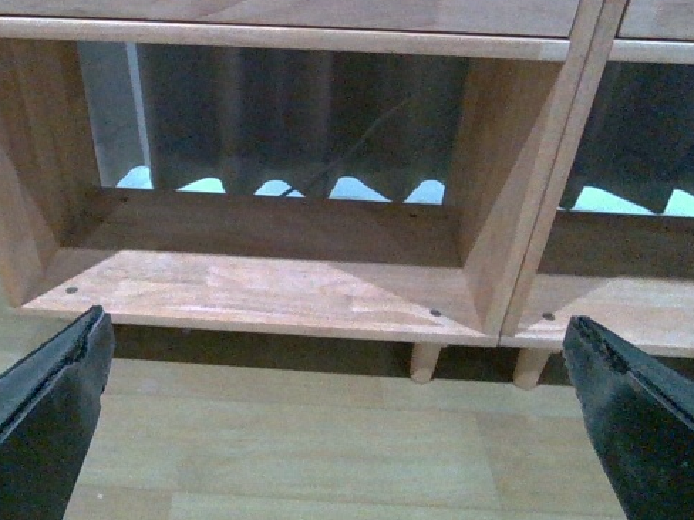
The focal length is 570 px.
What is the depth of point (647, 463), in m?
0.081
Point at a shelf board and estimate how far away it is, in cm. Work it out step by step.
Position in the image: (204, 262)
Endpoints: (59, 252), (462, 276)
Size in the image = √((462 − 59)² + (276 − 252)²) = 404 px
Real size ≈ 53.9 cm
Distance = focal length × real size / size in the image = 570 × 53.9 / 404 = 76.0 cm
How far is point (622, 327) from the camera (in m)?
0.675
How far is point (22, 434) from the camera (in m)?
0.073
